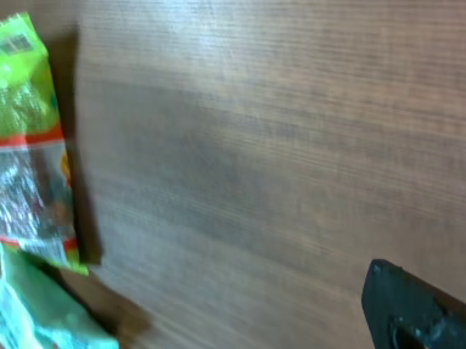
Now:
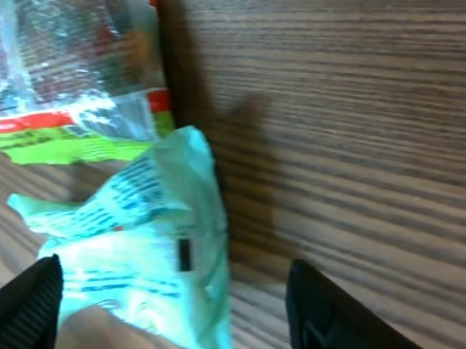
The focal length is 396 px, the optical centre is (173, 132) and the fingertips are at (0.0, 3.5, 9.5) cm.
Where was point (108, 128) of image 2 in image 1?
[40, 253]
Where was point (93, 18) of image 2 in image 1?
[30, 196]
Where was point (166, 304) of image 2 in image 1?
out of view
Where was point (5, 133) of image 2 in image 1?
out of view
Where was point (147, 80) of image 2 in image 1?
[63, 231]
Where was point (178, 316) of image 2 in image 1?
out of view
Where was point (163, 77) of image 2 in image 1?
[73, 227]
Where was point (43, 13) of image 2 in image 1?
[2, 186]
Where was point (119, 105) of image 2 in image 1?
[46, 245]
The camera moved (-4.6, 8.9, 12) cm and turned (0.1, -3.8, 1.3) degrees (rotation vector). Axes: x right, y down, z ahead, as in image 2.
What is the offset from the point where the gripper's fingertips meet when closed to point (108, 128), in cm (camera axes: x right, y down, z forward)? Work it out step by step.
Same point in image 1: (40, 253)
Lens distortion: small
Corrected for the turn = (40, 253) rotated by (-0.1, 3.8, -1.3) degrees = (71, 254)
Shift in y = 254 − 128 = 126 px
Pixels from centre = 254 − 132 = 122 px
Depth = (focal length × move down − pixels from centre × move ahead) / shift = (396 × 8.9 − 122 × 12) / 126 = (3524.4 − 1464) / 126 = 2060.4 / 126 = 16.4 cm
Right of the camera = (x − centre x) × depth / focal length = (108 − 173) × 16.4 / 396 = -2.7 cm
Down from the camera = (y − centre y) × depth / focal length = (128 − 132) × 16.4 / 396 = -0.2 cm
From the fingertips = (right, down, depth) − fingertips = (-2.7, -0.2, 16.4) − (0.0, 3.5, 9.5) = (-2.7, -3.7, 6.9) cm
Between the fingers? no
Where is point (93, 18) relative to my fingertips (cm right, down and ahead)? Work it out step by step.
Same point in image 1: (30, 196)
Lens distortion: small
Corrected for the turn = (30, 196) rotated by (-0.1, 3.8, -1.3) degrees = (60, 198)
Shift in y = 198 − 18 = 180 px
Pixels from centre = 198 − 132 = 66 px
Depth = (focal length × move down − pixels from centre × move ahead) / shift = (396 × 8.9 − 66 × 12) / 180 = (3524.4 − 792) / 180 = 2732.4 / 180 = 15.2 cm
Right of the camera = (x − centre x) × depth / focal length = (93 − 173) × 15.2 / 396 = -3.1 cm
Down from the camera = (y − centre y) × depth / focal length = (18 − 132) × 15.2 / 396 = -4.4 cm
From the fingertips = (right, down, depth) − fingertips = (-3.1, -4.4, 15.2) − (0.0, 3.5, 9.5) = (-3.1, -7.9, 5.7) cm
Between the fingers? no
